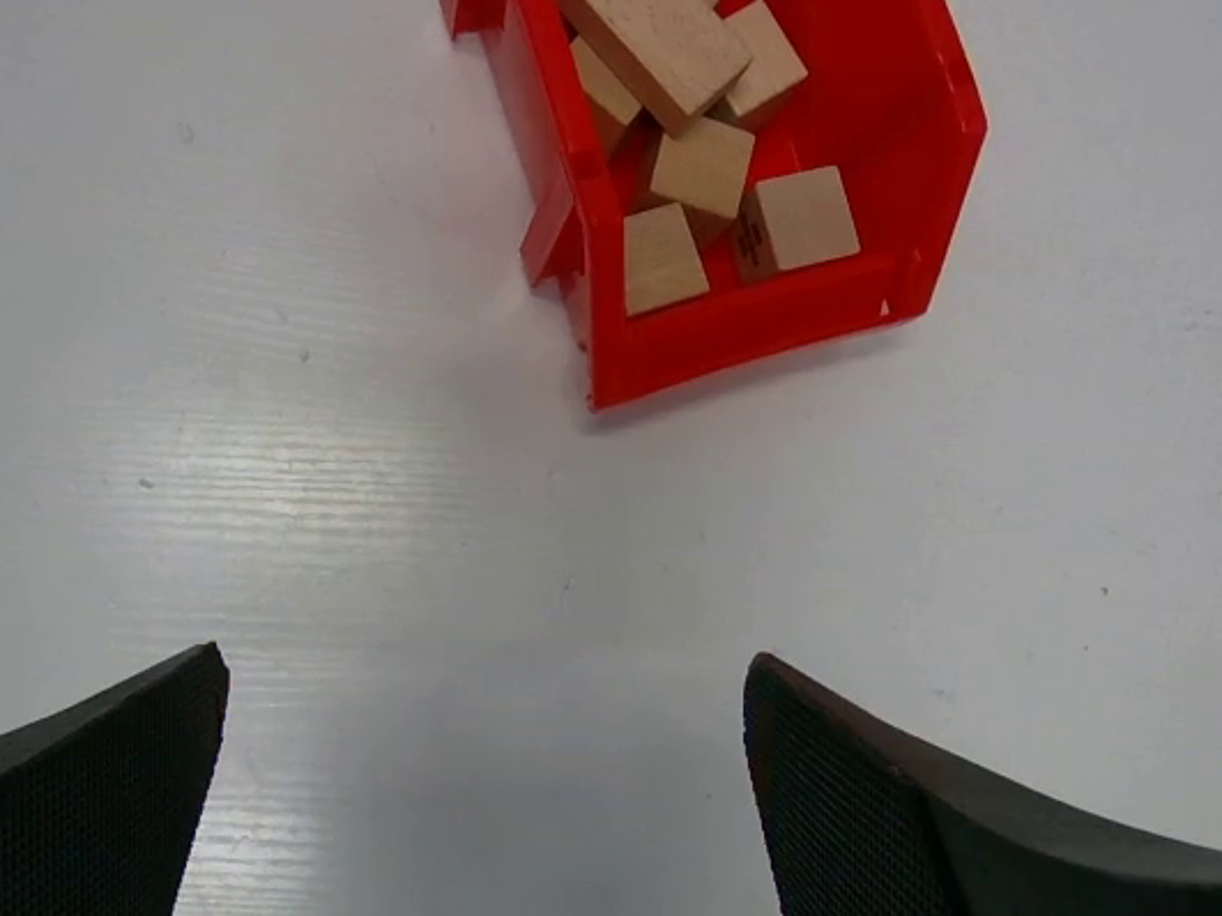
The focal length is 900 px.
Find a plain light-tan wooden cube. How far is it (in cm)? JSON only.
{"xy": [663, 263], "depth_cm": 28.1}
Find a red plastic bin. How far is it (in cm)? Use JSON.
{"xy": [889, 109], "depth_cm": 27.2}
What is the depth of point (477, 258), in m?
0.31
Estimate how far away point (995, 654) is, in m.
0.33
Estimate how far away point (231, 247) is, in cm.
29.4
